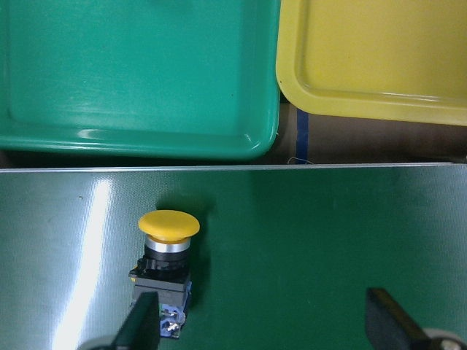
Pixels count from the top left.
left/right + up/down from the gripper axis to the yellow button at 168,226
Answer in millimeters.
Left: 54 mm / up: 21 mm.
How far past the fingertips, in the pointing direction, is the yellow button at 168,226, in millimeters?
54 mm.
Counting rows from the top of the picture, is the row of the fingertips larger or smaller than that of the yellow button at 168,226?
Larger.
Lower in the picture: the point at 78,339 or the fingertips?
The point at 78,339.
